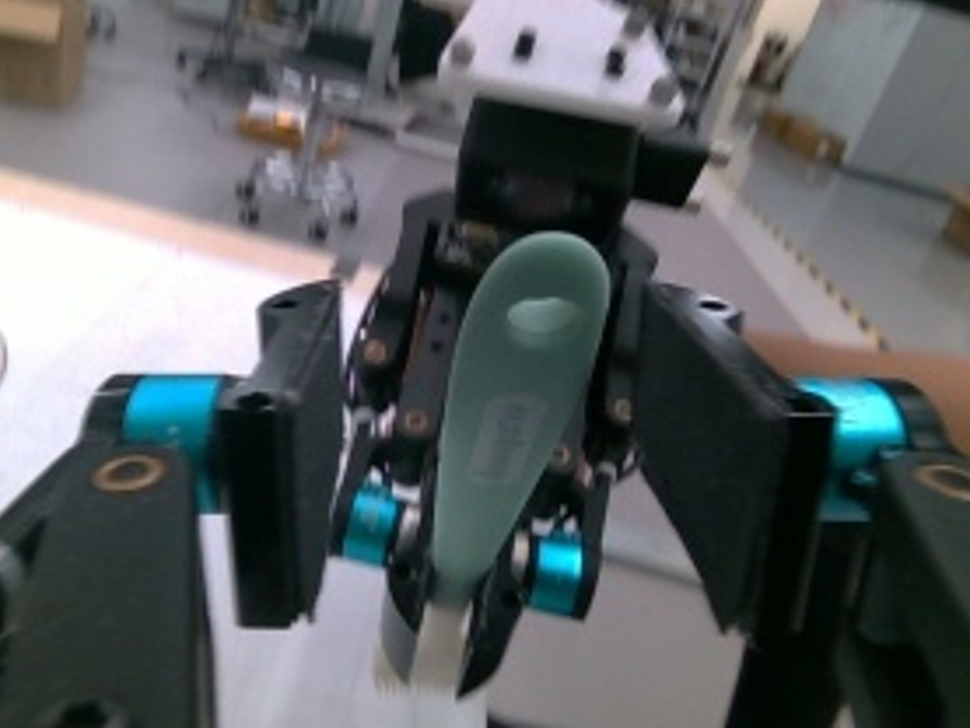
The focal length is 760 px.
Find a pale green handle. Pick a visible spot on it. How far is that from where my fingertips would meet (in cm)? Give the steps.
Where the fingertips would meet: pixel (481, 357), depth ≈ 11.4 cm
Pale green handle: pixel (537, 309), depth ≈ 10.6 cm
Forward = object depth − fingertip depth = 10.6 − 11.4 = -0.8 cm
Right of the fingertips ≈ 0.7 cm
Down from the fingertips ≈ -0.7 cm
Straight-line distance = √(forward² + right² + down²) = √((-0.8)² + 0.7² + (-0.7)²) = 1.3 cm
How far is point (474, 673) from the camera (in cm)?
14.2
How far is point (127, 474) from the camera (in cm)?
6.8
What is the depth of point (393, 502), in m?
0.159
